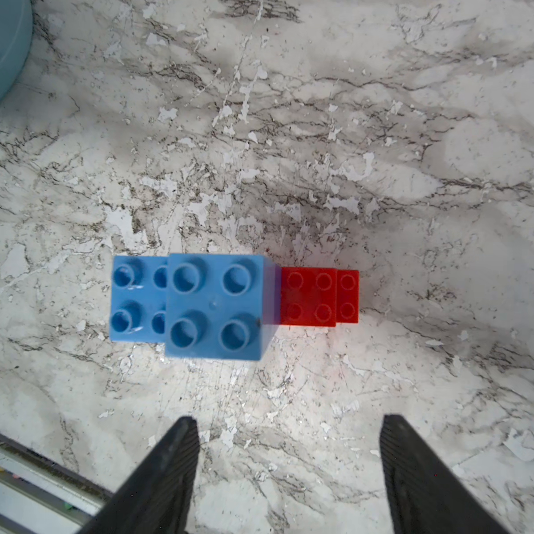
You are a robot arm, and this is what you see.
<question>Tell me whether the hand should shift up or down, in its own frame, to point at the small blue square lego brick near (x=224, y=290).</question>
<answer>Move up.</answer>
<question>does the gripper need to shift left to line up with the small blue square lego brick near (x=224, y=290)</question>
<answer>yes</answer>
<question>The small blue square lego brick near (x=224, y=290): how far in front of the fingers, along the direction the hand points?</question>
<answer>1.7 cm more.</answer>
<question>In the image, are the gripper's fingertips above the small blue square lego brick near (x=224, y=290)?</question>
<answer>No.</answer>
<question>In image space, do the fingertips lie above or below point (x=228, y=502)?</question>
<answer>In the image, the fingertips are above point (x=228, y=502).</answer>
